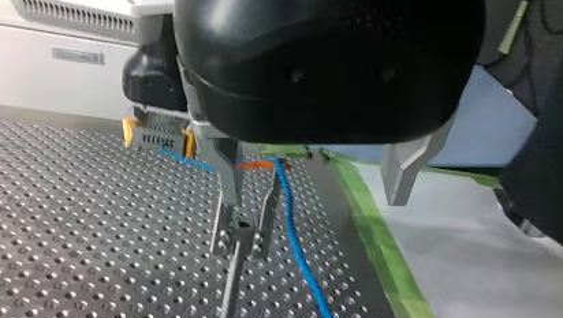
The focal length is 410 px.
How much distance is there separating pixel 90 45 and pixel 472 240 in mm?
943

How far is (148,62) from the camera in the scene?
33.6 centimetres

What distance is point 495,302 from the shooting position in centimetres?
42.2

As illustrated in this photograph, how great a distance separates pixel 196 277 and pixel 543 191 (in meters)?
0.571

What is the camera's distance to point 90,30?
0.826 feet

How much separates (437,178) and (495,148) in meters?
0.194

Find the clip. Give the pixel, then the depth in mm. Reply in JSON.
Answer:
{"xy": [241, 234], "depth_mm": 224}

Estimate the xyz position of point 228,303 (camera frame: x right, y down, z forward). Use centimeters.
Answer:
(-3.1, 8.7, 24.6)

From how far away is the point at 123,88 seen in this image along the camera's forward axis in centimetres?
35.0

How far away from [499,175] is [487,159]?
3.9 centimetres

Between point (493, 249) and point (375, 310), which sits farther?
point (493, 249)

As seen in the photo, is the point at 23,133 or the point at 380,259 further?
the point at 23,133

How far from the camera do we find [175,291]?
0.341m

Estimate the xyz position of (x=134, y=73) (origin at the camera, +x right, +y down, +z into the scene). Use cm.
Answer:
(-11.8, -6.9, 33.8)

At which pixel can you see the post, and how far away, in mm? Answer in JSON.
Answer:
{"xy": [231, 290], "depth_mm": 241}

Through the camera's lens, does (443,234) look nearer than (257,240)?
No

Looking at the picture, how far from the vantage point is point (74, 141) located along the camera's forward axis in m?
0.559

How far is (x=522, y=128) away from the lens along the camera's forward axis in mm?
886

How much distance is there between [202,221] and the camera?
0.441 m
